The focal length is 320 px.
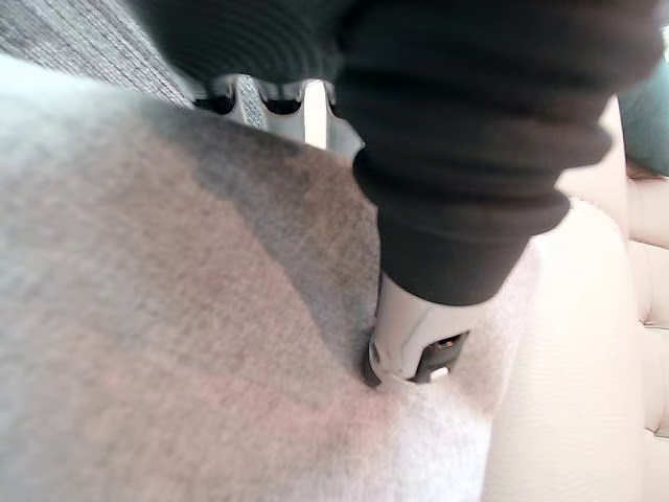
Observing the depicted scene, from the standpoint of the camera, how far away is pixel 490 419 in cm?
13.8

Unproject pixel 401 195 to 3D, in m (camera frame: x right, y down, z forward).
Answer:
(0.011, -0.012, 0.061)

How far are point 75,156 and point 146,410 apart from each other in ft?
0.222

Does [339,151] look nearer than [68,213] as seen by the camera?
No

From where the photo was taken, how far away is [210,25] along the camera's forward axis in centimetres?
6.1

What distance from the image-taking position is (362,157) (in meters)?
0.067

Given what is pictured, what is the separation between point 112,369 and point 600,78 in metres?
0.115

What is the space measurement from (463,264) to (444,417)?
3.31 inches

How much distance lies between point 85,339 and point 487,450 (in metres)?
0.150

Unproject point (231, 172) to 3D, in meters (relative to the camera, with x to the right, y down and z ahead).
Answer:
(-0.035, -0.027, 0.100)

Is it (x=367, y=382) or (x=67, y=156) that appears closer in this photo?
(x=67, y=156)

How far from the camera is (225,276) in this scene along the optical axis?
0.097 metres

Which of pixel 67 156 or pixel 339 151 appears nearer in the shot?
pixel 67 156

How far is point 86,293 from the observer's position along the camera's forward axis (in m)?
0.080

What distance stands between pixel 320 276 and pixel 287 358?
0.029m

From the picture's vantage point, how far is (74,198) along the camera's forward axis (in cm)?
8.1

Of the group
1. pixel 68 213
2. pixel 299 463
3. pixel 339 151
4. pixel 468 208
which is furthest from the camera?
pixel 339 151

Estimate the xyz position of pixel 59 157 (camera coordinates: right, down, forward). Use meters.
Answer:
(-0.071, -0.025, 0.080)

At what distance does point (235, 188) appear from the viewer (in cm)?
10.0

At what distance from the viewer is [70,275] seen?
79mm

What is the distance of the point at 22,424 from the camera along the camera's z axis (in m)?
0.070

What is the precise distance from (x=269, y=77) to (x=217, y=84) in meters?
0.021

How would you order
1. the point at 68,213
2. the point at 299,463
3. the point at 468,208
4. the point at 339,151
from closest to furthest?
1. the point at 468,208
2. the point at 68,213
3. the point at 299,463
4. the point at 339,151
